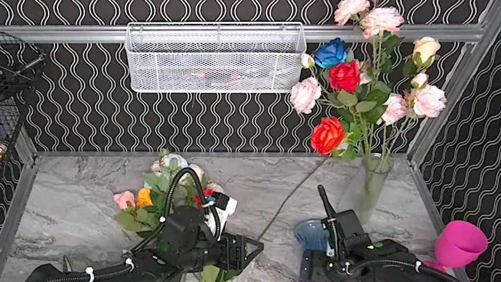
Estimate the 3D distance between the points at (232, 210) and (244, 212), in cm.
29.5
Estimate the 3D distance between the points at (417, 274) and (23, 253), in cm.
87.1
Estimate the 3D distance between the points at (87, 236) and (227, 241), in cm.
45.7
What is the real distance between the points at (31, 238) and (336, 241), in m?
0.748
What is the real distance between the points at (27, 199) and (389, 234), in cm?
97.9
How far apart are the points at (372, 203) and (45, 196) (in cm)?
87.0
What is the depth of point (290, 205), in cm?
110.5
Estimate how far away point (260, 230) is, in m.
1.054
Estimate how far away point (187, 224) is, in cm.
68.8
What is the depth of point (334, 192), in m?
1.140
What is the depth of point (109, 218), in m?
1.078
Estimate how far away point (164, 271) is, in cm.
66.4
